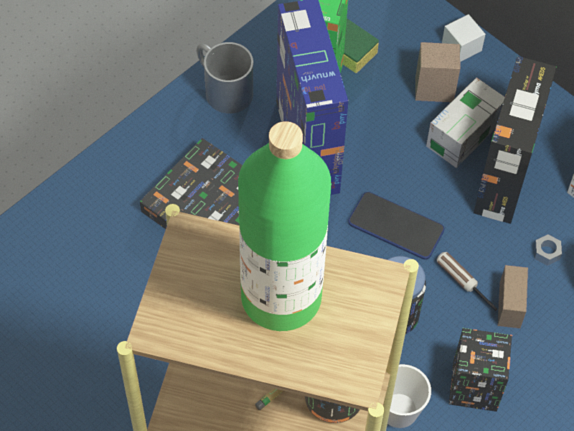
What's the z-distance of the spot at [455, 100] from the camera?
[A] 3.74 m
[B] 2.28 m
[B]

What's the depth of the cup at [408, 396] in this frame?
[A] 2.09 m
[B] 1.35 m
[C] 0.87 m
[A]

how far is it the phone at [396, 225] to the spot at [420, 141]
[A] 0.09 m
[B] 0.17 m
[B]

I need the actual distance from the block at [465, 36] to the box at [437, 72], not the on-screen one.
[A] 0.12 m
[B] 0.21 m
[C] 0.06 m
[A]

